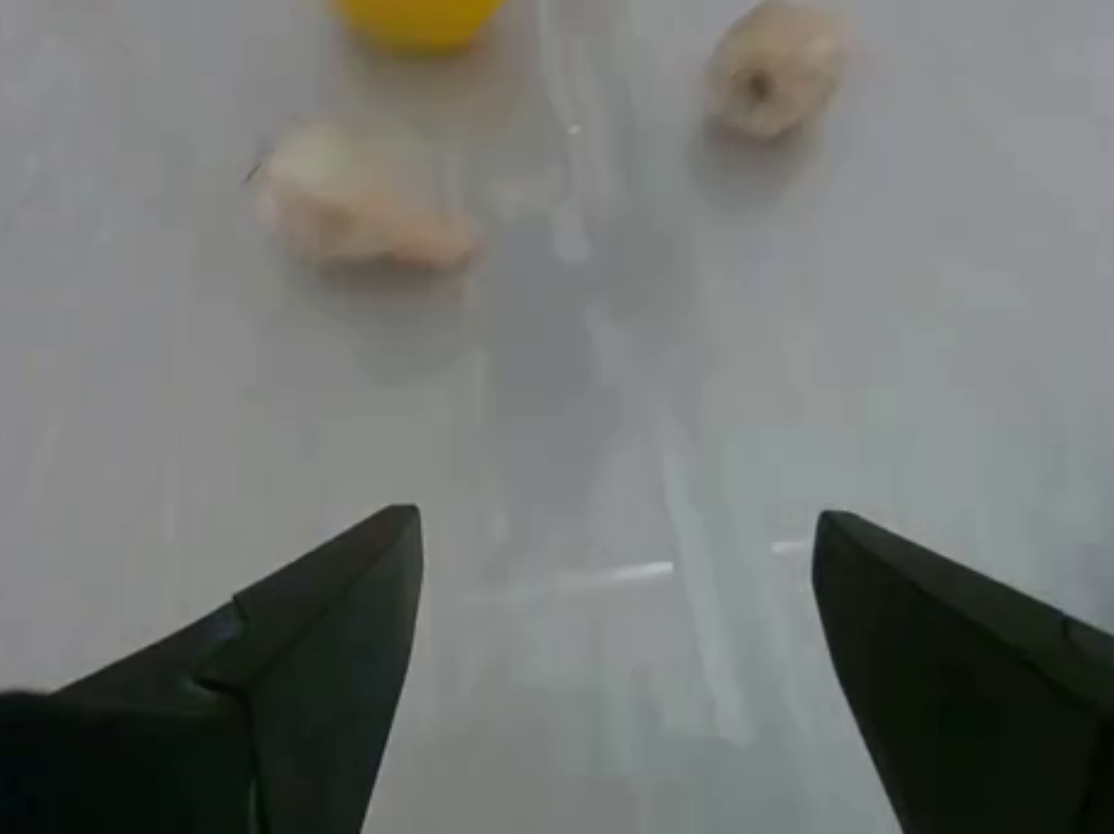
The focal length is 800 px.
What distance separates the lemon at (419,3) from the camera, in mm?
263 mm
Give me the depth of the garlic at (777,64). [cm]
24.1 cm
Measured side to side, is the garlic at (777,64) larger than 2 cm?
Yes
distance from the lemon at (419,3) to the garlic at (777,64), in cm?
11.9 cm
